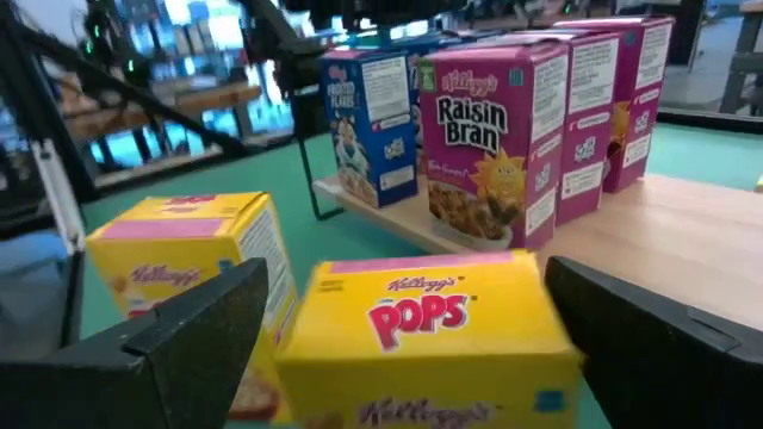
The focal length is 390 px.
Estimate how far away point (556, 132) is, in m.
0.21
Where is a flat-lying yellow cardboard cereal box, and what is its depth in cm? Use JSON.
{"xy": [425, 346], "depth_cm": 8.5}
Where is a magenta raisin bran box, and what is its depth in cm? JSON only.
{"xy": [594, 43], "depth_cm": 21.5}
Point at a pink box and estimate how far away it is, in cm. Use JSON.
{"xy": [494, 85], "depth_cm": 19.6}
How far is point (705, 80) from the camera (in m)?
2.23
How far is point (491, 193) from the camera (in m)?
0.22
